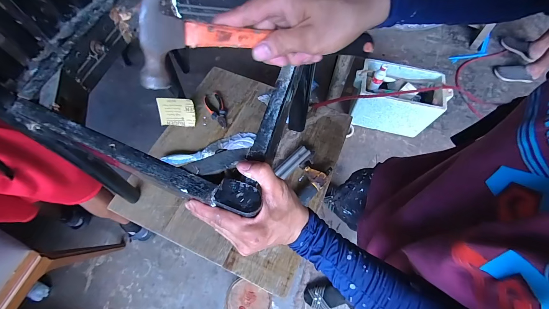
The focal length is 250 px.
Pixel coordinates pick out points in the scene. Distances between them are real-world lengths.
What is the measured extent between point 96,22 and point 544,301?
0.639m

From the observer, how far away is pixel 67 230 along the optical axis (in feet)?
3.532

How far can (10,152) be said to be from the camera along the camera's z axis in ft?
1.696

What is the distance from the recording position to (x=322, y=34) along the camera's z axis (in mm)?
239

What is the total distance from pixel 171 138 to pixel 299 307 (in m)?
0.914

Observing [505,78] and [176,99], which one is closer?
[176,99]

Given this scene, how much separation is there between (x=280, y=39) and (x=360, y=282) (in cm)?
29.0

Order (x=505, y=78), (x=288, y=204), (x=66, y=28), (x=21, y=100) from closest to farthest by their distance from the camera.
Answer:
(x=288, y=204)
(x=21, y=100)
(x=66, y=28)
(x=505, y=78)

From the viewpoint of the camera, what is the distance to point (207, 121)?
83.6cm

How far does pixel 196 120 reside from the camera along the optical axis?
0.840 m

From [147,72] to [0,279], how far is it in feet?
3.130

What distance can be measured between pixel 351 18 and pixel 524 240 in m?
0.226

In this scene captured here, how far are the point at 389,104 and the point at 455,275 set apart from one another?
1.096m

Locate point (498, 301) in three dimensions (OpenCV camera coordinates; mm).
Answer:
(171, 112, 188)

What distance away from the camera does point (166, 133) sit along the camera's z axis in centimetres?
81.8

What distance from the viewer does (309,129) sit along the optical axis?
827mm

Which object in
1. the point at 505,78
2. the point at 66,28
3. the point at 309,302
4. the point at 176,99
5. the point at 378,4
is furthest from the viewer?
the point at 505,78

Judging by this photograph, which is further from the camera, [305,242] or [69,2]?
[69,2]

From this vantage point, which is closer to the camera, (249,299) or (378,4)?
(378,4)

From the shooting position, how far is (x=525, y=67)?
1.551m

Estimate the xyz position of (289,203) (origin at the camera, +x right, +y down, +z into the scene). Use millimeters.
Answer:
(18, 60, 306)

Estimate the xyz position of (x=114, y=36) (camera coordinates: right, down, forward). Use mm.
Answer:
(-304, -225, 471)

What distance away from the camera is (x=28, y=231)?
0.975m
